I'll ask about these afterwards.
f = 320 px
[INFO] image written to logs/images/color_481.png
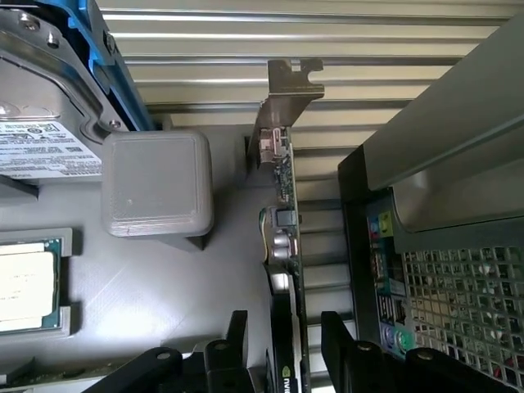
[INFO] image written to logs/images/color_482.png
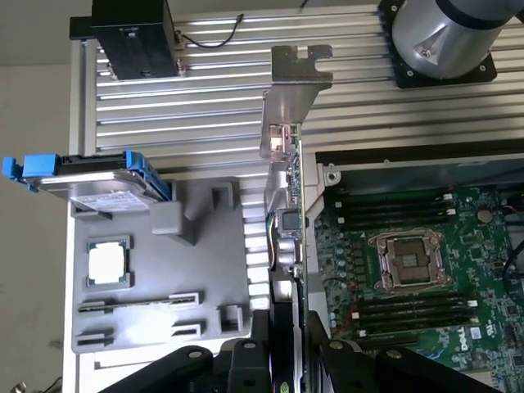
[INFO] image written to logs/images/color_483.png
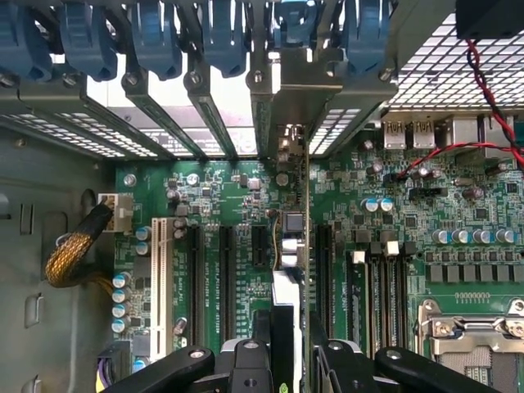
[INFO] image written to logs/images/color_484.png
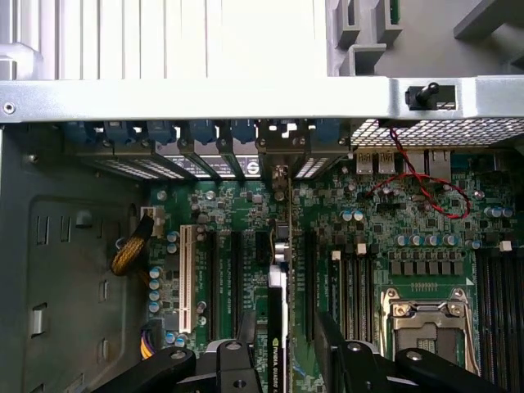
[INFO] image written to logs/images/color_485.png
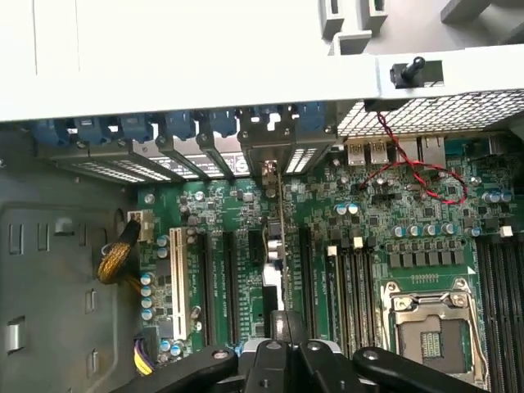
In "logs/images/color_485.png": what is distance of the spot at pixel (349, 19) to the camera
It's 0.288 meters away.

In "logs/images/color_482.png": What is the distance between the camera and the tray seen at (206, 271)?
0.416 meters.

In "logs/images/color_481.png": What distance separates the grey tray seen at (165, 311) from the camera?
About 0.208 meters.

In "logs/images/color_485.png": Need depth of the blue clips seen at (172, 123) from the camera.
The blue clips seen at (172, 123) sit about 0.147 meters away.

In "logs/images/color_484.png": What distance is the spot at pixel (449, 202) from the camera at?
Estimated at 0.273 meters.

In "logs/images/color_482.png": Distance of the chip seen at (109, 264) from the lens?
Somewhere near 0.398 meters.

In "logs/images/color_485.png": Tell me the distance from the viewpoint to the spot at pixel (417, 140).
I'd estimate 0.241 meters.

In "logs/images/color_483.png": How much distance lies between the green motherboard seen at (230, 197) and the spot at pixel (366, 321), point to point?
About 0.118 meters.

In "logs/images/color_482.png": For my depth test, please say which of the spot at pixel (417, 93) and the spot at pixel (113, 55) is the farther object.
The farther one is the spot at pixel (417, 93).

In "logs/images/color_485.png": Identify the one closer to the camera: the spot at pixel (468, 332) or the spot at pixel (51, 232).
The spot at pixel (51, 232) is closer.

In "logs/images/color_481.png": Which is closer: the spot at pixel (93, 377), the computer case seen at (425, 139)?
Should be the computer case seen at (425, 139).

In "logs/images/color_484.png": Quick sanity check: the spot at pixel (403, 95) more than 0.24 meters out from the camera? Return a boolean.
False

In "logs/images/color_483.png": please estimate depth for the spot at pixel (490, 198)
Roughly 0.208 meters.

